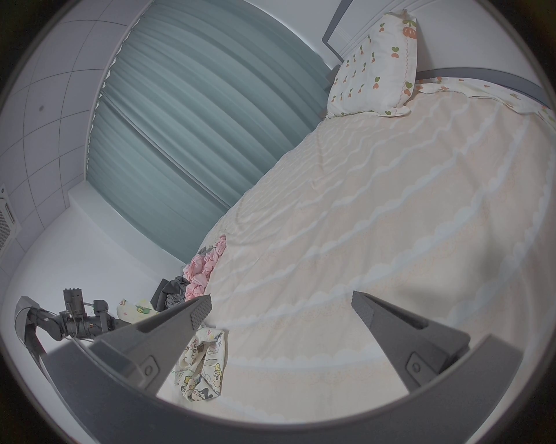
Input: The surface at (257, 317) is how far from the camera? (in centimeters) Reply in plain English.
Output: The z-distance from the camera to the surface at (257, 317) is 23.5 cm.
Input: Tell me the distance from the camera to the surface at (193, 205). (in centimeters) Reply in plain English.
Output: The surface at (193, 205) lies at roughly 166.5 cm from the camera.
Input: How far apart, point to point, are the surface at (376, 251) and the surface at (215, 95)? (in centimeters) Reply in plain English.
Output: Taking depth into account, the surface at (376, 251) and the surface at (215, 95) are 157.9 cm apart.
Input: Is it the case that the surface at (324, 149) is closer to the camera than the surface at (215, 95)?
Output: yes
